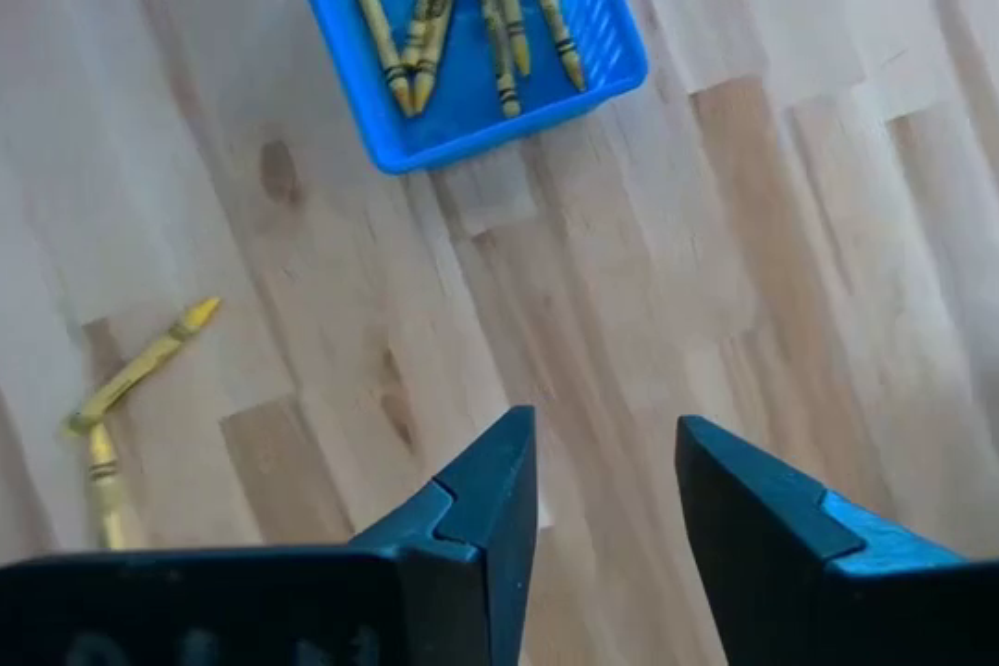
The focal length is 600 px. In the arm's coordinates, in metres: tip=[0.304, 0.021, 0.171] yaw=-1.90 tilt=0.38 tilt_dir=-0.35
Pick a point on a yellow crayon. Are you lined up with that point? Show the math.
Yellow crayon: at (84, 419)
Where the gripper would land: (582, 379)
Offset right in the image: about -0.234 m
Offset up in the image: about -0.019 m
Image right, in the arm's axes = (cos(yaw), sin(yaw)) = (cos(-1.90), sin(-1.90)) = (-0.323, -0.946)
Image up, in the arm's axes = (-sin(yaw), cos(yaw)) = (0.946, -0.323)
Move = offset right * image right + offset up * image up = -0.234 * (-0.323, -0.946) + (-0.019) * (0.946, -0.323) = (0.058, 0.228) m
New position = tip + move = (0.304, 0.021) + (0.058, 0.228) = (0.362, 0.249) m
Length of the move = sqrt(0.058^2 + 0.228^2) = 0.235 m
Lined up (within 0.02 m)? 0.235 >= 0.02, so no
